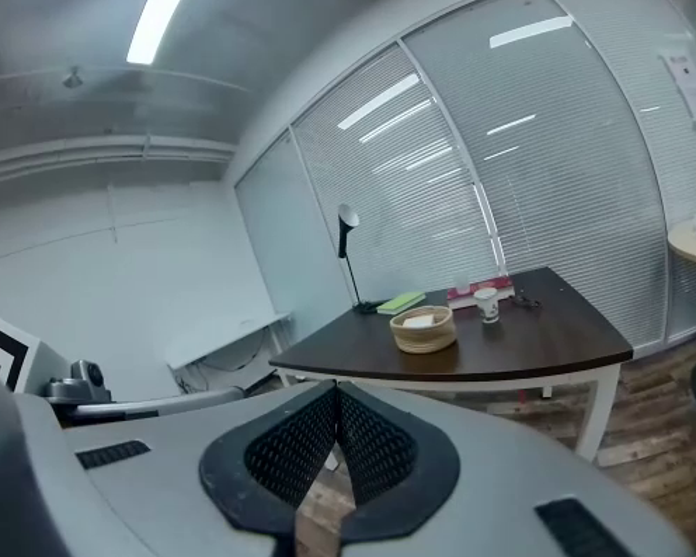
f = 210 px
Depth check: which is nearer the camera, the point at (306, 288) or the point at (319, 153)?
the point at (319, 153)
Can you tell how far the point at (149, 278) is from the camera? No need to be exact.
approx. 1.4 metres
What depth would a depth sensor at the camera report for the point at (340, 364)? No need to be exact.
approx. 0.7 metres
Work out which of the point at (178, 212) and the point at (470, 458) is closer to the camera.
the point at (470, 458)
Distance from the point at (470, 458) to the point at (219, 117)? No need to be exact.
approx. 3.1 metres
